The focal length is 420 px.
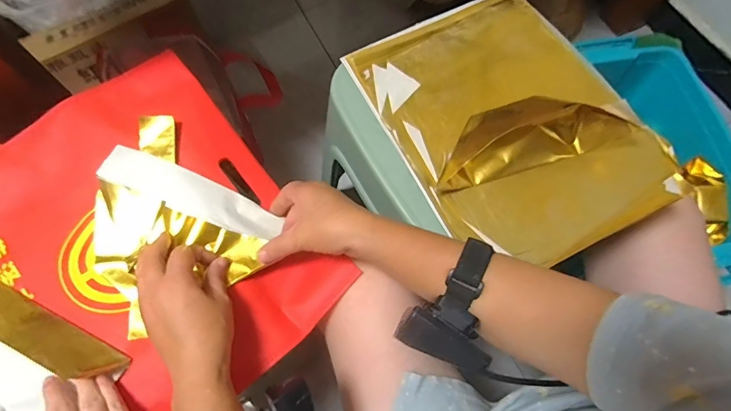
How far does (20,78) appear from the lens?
448 mm

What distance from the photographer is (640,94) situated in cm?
90.6

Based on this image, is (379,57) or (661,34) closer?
(379,57)

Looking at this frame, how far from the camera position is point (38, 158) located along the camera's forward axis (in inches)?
17.18

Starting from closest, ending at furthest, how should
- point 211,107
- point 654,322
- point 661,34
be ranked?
point 654,322 → point 211,107 → point 661,34

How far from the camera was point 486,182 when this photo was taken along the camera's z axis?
1.437 feet

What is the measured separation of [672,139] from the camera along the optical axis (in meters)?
0.89

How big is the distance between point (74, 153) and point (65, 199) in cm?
5.0

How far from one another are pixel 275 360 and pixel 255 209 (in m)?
0.16

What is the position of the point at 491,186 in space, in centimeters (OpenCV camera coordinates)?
(12.9, -1.9, 43.7)

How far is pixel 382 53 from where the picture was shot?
1.648ft

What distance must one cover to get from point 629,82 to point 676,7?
1.252ft

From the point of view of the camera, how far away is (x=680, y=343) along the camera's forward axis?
0.26 metres

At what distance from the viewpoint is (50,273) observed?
1.322 ft

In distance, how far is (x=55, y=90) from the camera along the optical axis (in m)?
0.53

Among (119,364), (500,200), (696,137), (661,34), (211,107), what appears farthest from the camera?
(661,34)

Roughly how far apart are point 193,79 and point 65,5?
75.7 centimetres

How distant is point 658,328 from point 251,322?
322mm

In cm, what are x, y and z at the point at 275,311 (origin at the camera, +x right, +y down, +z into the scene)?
(-8.9, 10.5, 41.1)

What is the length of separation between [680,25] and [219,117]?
120.7 cm

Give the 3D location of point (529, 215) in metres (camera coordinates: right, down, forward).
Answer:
(0.163, 0.010, 0.426)

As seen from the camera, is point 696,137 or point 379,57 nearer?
point 379,57

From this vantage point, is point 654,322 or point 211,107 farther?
point 211,107
